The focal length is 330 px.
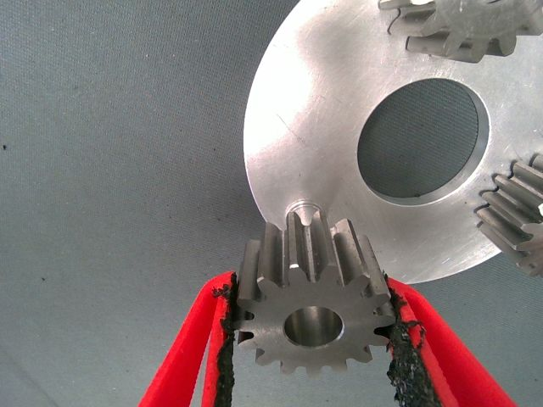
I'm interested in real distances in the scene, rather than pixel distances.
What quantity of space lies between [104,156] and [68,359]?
5.34 inches

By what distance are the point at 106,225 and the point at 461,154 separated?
0.518 feet

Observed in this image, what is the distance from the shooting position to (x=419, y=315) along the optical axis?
79mm

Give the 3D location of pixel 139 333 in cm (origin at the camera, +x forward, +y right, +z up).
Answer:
(18.4, -7.7, -7.0)

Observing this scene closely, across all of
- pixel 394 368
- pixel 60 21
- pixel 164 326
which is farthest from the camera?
pixel 164 326

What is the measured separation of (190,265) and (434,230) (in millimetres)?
115

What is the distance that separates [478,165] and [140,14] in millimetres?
140

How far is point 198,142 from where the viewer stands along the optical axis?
13.2 centimetres

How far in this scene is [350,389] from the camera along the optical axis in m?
0.214

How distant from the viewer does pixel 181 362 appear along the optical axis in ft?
0.219

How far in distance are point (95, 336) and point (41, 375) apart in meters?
0.054

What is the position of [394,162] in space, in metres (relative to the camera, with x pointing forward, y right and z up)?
(0.137, 0.049, 0.019)

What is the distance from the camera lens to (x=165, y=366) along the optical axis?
64 millimetres

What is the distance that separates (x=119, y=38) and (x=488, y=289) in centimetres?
20.4

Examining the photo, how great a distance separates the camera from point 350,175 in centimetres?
13.4

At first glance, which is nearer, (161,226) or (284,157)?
(284,157)

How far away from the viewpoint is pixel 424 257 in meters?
0.155

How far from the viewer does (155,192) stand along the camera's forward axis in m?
0.142

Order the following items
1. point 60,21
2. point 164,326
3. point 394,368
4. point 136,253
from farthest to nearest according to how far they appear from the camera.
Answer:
point 164,326 > point 136,253 > point 60,21 > point 394,368

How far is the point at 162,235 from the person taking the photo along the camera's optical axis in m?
0.153

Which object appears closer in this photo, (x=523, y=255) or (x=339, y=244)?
(x=339, y=244)

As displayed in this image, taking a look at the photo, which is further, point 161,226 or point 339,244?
point 161,226

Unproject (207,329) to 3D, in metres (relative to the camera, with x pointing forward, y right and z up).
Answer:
(0.077, -0.016, -0.028)
